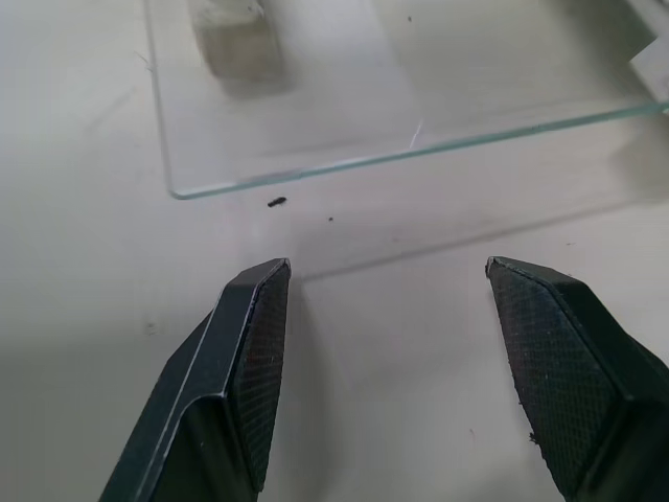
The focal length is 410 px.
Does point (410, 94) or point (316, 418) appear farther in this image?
point (410, 94)

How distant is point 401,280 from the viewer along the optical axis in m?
0.11

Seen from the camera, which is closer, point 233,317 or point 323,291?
point 233,317

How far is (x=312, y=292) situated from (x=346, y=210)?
2.6cm

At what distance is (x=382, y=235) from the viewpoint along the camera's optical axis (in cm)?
11.4

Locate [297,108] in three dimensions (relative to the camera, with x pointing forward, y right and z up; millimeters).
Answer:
(126, -10, 44)

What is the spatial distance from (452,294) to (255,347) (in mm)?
59

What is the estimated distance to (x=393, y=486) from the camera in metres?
0.09

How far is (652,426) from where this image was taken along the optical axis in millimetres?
57

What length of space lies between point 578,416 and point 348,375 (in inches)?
1.90

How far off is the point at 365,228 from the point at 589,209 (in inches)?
2.62

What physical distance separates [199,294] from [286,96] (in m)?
0.07

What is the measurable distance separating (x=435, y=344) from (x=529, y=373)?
0.081 feet

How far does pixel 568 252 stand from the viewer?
114 millimetres

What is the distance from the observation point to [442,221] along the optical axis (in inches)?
4.59

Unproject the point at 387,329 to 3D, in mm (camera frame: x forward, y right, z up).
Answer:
(104, 15, -20)

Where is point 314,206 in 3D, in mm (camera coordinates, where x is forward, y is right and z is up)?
(117, -4, 12)

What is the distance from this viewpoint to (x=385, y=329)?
104 millimetres

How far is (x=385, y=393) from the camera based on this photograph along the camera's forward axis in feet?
0.32

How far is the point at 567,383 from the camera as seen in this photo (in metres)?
0.07

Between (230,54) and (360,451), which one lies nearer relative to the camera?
(360,451)
